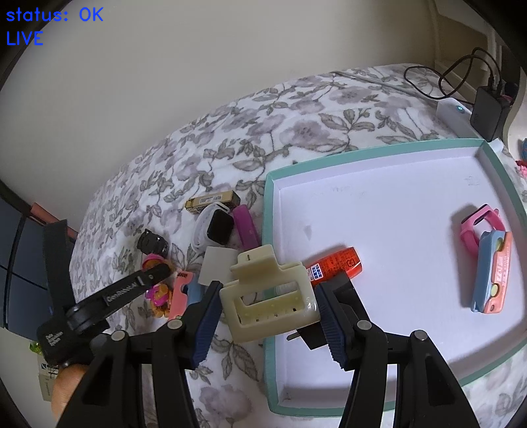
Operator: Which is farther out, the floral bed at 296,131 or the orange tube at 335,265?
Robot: the floral bed
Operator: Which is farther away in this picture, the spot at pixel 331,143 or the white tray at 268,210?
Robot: the spot at pixel 331,143
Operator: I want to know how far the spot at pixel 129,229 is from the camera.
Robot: 35.5 cm
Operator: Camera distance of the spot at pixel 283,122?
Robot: 29.1 cm
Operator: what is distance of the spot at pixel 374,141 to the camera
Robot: 21.3 cm
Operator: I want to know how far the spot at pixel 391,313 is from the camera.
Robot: 13.8 cm
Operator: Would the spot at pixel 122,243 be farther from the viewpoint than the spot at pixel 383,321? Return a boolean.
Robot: true
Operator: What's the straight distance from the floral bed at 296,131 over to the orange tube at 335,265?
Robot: 21.0 cm
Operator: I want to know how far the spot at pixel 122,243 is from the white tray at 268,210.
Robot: 34.4 cm
